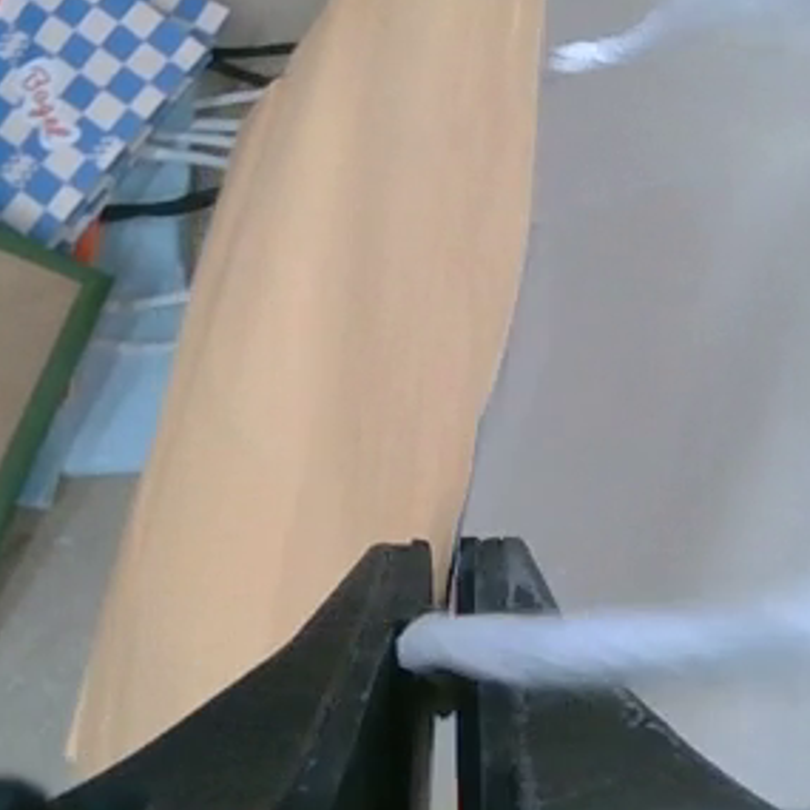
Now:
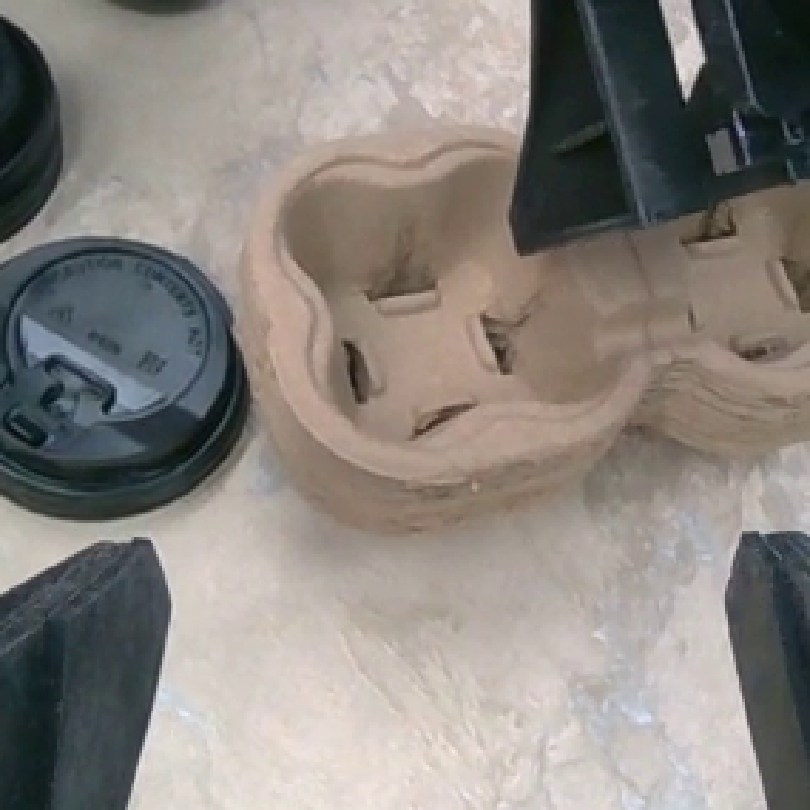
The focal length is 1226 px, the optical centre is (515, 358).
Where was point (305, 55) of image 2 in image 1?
out of view
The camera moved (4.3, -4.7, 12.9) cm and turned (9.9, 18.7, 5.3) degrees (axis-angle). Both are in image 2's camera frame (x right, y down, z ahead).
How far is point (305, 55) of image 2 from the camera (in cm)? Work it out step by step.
In image 1: out of view, so can't triangulate
Depth by eye ≈ 45.9 cm
